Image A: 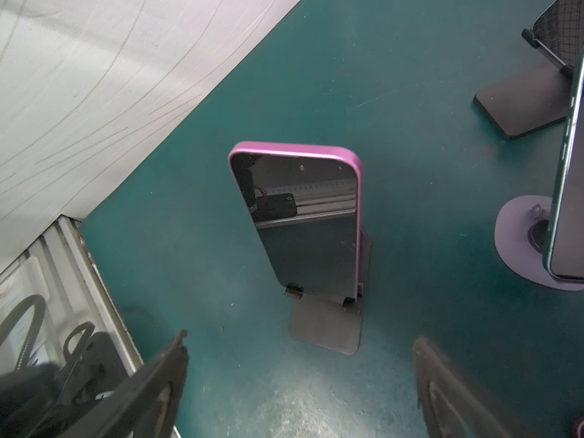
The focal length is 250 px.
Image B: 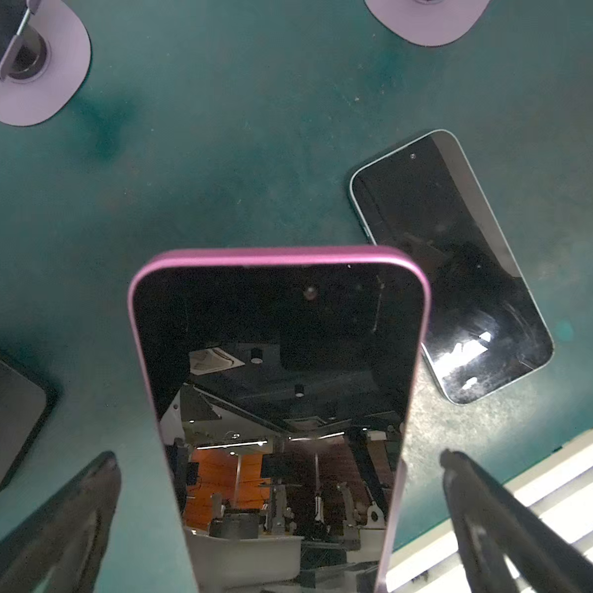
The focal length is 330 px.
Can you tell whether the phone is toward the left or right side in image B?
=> right
